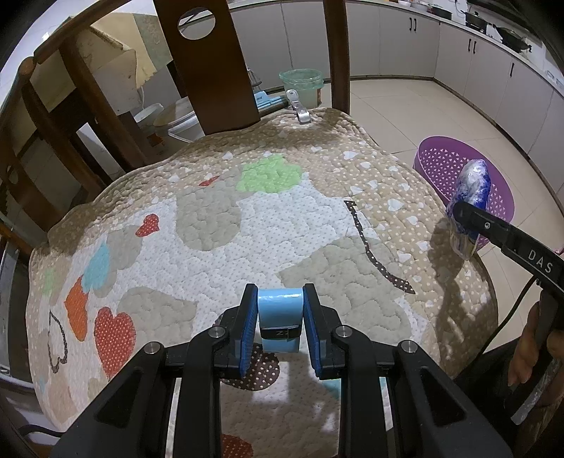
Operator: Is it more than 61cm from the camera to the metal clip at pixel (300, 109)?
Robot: no
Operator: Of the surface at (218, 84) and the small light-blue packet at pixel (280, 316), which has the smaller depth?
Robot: small light-blue packet at pixel (280, 316)
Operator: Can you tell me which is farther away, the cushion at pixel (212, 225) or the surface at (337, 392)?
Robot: cushion at pixel (212, 225)
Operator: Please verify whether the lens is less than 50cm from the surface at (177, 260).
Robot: yes
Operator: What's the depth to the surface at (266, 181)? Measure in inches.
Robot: 10.7
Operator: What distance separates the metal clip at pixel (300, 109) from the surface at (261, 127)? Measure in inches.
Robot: 3.4
